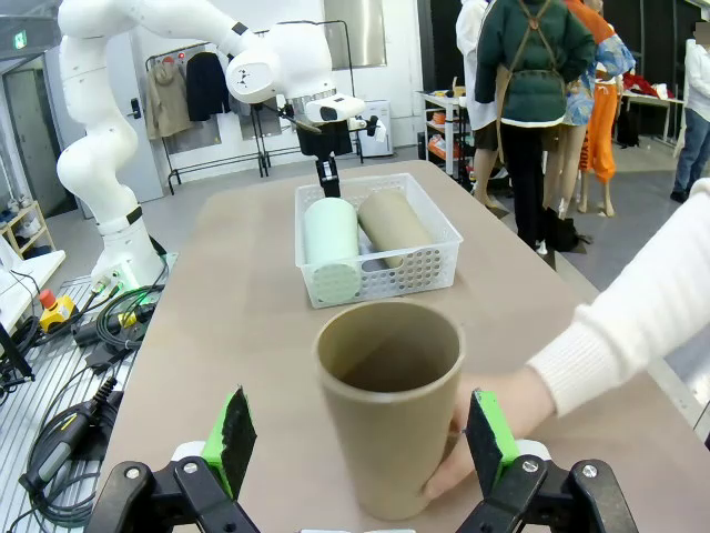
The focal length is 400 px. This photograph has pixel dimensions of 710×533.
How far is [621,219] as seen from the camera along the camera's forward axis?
242.5 cm

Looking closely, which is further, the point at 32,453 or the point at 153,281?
the point at 153,281

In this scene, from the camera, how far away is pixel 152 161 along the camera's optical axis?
11.059 feet

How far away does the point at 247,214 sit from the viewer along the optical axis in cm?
82.5

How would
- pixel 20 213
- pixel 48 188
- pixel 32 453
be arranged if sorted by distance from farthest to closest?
pixel 48 188, pixel 20 213, pixel 32 453

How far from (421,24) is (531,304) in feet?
12.698

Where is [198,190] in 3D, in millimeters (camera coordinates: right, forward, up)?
(-1564, 3589, 848)

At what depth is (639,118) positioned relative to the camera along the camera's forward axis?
3914mm

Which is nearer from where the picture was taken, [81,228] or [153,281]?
[153,281]

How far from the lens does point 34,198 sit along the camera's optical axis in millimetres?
3407

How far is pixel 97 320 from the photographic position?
2.373 feet

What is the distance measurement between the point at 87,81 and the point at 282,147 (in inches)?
133.13

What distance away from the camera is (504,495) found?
7.9 cm

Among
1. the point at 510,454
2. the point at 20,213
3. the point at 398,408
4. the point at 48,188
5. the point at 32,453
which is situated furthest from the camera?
the point at 48,188

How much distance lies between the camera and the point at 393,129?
12.939 feet

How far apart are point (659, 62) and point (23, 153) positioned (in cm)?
777.9

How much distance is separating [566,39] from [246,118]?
302.1cm

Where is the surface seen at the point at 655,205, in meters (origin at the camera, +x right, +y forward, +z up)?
(2.363, 2.578, 0.583)

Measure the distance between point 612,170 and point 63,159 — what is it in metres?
2.914

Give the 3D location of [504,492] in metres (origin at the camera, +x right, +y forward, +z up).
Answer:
(0.033, 0.080, -0.050)

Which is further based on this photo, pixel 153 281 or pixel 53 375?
pixel 153 281

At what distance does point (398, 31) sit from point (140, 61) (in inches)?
98.54

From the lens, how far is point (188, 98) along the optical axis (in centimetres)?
321.4
